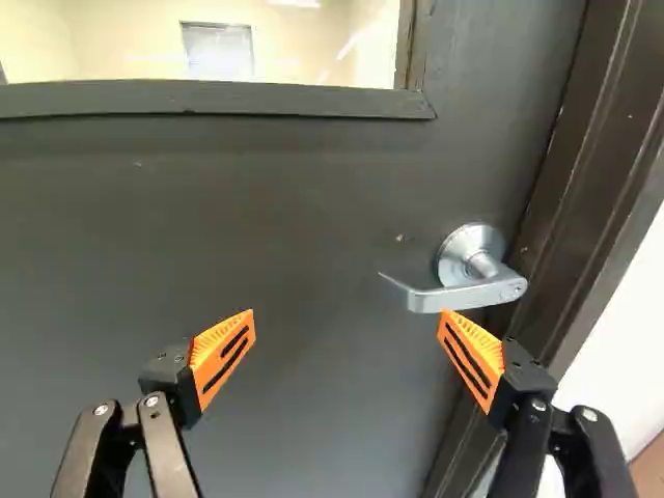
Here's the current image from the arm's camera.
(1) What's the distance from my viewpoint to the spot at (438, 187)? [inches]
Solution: 10.0
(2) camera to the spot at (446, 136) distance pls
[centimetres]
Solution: 23.2
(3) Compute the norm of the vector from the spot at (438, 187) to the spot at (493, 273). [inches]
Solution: 4.2
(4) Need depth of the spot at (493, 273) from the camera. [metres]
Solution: 0.257
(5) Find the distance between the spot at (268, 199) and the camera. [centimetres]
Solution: 22.4
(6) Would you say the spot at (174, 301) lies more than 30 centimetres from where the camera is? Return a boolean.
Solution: False
